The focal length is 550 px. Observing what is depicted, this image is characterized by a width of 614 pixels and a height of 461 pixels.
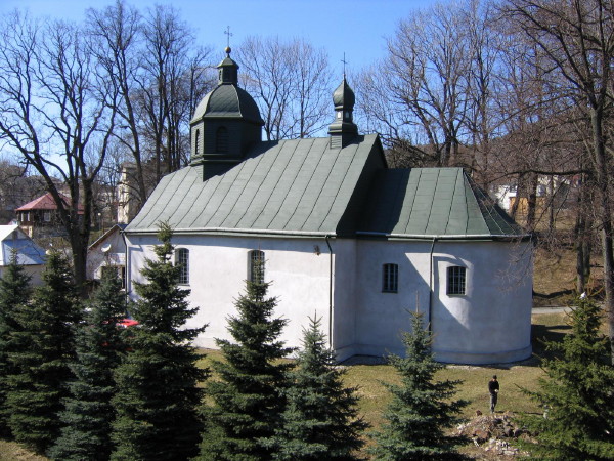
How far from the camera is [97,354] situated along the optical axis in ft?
42.1

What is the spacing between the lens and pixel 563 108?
44.6 ft

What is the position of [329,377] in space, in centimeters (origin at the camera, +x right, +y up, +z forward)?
(37, -250, 931)

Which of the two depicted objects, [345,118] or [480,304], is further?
[345,118]

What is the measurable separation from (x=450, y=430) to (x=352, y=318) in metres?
7.19

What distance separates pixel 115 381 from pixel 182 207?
1072cm

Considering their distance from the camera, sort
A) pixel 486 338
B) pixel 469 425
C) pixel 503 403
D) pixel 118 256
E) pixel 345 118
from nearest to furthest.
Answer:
pixel 469 425, pixel 503 403, pixel 486 338, pixel 345 118, pixel 118 256

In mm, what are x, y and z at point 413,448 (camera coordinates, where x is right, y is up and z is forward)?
(1632, -3320, 8359)

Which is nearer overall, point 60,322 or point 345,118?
point 60,322

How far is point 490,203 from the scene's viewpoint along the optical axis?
1739cm

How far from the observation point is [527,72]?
46.0ft

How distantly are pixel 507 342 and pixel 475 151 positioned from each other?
12.3 meters

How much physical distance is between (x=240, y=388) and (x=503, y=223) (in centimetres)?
1146

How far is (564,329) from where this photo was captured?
75.4 feet

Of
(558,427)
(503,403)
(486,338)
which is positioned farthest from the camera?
(486,338)

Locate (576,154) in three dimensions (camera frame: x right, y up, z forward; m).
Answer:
(7.04, 1.99, 14.30)

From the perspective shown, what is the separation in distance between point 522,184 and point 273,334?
8.24 m

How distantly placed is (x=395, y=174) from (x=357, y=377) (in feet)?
25.9

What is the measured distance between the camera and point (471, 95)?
31922mm

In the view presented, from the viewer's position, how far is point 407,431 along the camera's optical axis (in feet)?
28.1

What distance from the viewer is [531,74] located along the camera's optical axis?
14.1 meters

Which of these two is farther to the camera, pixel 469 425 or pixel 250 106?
pixel 250 106

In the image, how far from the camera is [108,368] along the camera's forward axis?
504 inches
